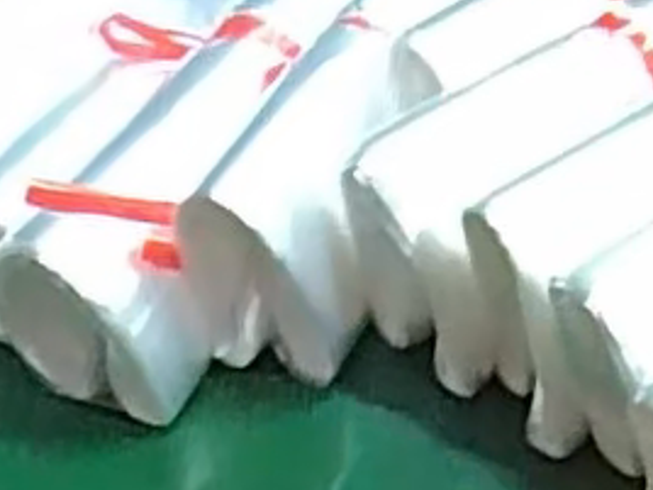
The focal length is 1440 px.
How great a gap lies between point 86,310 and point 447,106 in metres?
0.112

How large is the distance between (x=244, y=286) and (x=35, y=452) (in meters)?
0.075

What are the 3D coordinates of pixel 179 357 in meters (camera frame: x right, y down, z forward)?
(-0.040, 0.031, 0.406)

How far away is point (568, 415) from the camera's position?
1.221 feet

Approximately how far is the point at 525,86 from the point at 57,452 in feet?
0.548

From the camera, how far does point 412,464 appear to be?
387 millimetres

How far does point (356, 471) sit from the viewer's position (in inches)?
15.32

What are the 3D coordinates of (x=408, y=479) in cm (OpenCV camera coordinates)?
(2.2, 6.2, 38.4)

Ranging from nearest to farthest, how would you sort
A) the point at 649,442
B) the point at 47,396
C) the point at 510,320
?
the point at 649,442
the point at 510,320
the point at 47,396

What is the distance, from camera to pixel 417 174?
0.405 metres

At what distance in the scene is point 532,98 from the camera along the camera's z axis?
0.418 metres

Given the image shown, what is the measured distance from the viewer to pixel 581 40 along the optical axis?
1.371 ft

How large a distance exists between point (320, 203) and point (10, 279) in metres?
0.083

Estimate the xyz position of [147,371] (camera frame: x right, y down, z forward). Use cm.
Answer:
(-4.8, 3.4, 39.9)

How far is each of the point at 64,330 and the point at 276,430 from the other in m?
0.063

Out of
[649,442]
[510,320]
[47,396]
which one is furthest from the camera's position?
[47,396]

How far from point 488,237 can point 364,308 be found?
58 mm

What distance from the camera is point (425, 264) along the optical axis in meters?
0.383

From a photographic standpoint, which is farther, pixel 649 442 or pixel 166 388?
pixel 166 388

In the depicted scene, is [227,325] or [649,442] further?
[227,325]

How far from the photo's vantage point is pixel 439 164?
408 millimetres

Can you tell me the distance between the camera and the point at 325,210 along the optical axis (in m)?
0.393
